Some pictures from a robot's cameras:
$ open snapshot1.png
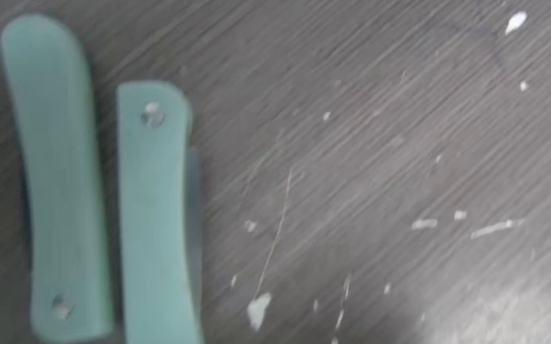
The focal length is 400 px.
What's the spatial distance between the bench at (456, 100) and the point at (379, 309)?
roughly 7.6cm
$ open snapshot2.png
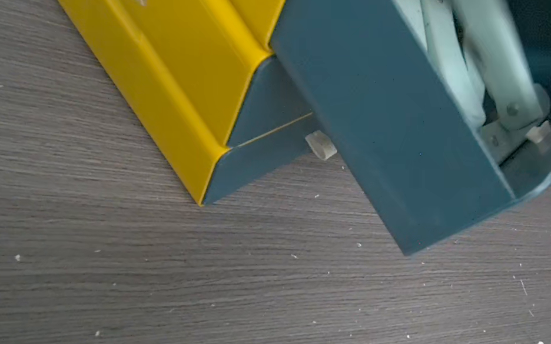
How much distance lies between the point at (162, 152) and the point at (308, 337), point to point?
Straight line: 16.0cm.
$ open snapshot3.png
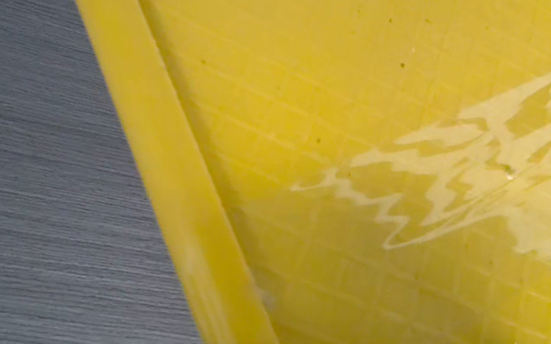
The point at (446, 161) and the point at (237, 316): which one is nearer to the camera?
Closer: the point at (237, 316)
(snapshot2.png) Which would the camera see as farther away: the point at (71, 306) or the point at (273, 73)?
It's the point at (71, 306).
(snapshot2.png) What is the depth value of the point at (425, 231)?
Depth: 13.9cm.
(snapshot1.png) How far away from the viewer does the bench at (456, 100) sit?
Maybe 13.8cm.
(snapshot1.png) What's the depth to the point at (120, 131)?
14.1cm, roughly.
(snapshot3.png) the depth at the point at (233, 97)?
Around 10.5cm.
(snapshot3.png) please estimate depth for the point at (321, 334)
Roughly 8.2cm from the viewpoint.
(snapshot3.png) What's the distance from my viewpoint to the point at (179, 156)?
9.6cm from the camera.
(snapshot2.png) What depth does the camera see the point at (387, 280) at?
32.3cm or so.
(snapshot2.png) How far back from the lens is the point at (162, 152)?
That's 30.0cm.
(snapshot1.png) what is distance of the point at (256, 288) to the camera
It's 13.5cm away.
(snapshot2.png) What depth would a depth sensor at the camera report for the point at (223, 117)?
About 22.0cm.
